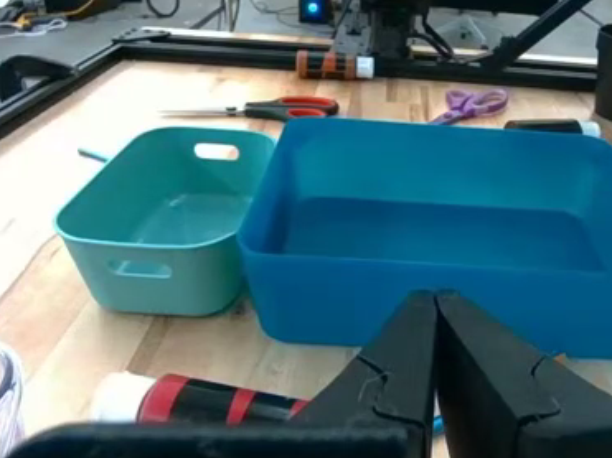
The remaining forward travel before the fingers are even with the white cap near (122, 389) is 10 centimeters.
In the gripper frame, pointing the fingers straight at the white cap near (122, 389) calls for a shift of 13 centimeters to the left and 10 centimeters down.
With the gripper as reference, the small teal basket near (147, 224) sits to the left.
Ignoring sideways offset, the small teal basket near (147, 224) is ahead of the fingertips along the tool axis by 26 centimeters.
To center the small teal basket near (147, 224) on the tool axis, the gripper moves 18 centimeters to the left and 8 centimeters down.
